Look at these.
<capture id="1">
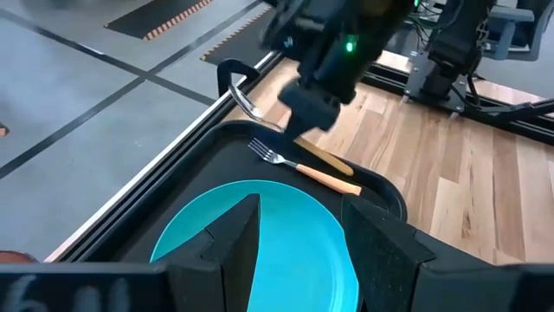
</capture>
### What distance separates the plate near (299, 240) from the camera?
The camera is separated from the plate near (299, 240) by 39.7 cm.

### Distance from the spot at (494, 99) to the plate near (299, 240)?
In the real scene, the plate near (299, 240) and the spot at (494, 99) are separated by 60.3 cm, point to point.

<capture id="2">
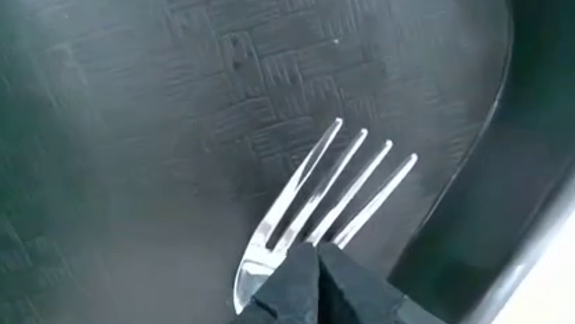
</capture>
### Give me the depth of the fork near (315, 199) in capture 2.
The distance between the lens and the fork near (315, 199) in capture 2 is 12.4 cm.

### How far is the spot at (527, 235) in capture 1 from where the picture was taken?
The spot at (527, 235) in capture 1 lies at roughly 43.2 cm from the camera.

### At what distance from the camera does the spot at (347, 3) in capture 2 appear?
The z-distance from the camera to the spot at (347, 3) in capture 2 is 11.1 cm.

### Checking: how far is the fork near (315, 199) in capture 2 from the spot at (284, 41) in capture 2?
The vector from the fork near (315, 199) in capture 2 to the spot at (284, 41) in capture 2 has a length of 4.2 cm.

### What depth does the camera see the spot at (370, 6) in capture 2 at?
The camera depth at the spot at (370, 6) in capture 2 is 11.1 cm.

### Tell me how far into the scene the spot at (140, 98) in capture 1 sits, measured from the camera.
The distance from the camera to the spot at (140, 98) in capture 1 comes out to 185.2 cm.

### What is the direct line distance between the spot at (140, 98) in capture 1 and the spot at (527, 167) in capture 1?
A straight line from the spot at (140, 98) in capture 1 to the spot at (527, 167) in capture 1 would be 196.5 cm long.

